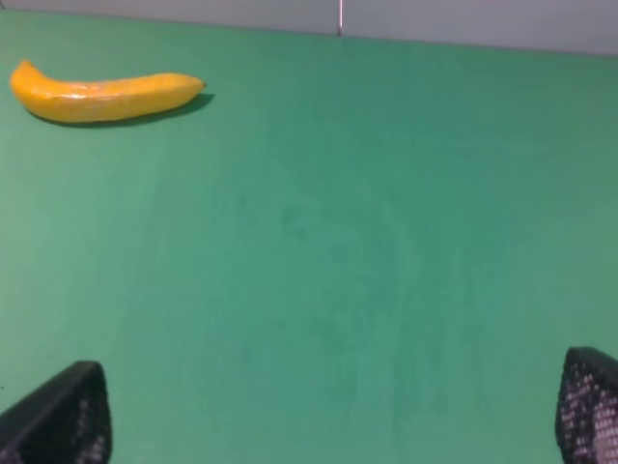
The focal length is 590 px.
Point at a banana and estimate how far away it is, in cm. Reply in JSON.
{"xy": [104, 95], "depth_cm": 54.2}
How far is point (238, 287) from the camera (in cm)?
44.2
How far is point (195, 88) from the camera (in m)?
0.567
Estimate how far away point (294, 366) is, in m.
0.399
